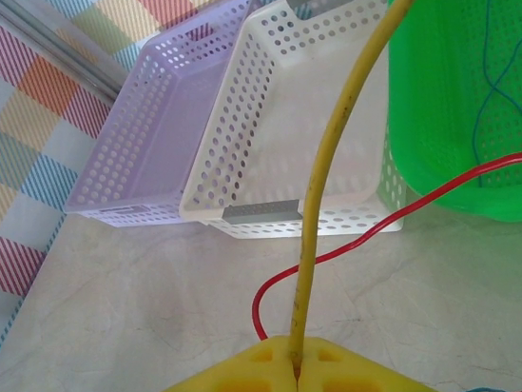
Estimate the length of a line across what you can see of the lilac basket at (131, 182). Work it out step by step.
True size ≈ 34.4 cm
Edges: (119, 226), (194, 16)
Size in the image = sqrt((194 - 119)^2 + (226 - 16)^2) = 223 px
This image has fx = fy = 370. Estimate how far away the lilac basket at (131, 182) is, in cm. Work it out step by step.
Depth = focal length * true size / size in the image = 370 * 34.4 / 223 = 57.1 cm
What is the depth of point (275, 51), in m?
0.502
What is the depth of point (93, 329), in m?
0.502
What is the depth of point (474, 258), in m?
0.281
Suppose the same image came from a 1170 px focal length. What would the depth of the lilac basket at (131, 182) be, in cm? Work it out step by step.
Depth = focal length * true size / size in the image = 1170 * 34.4 / 223 = 180.5 cm
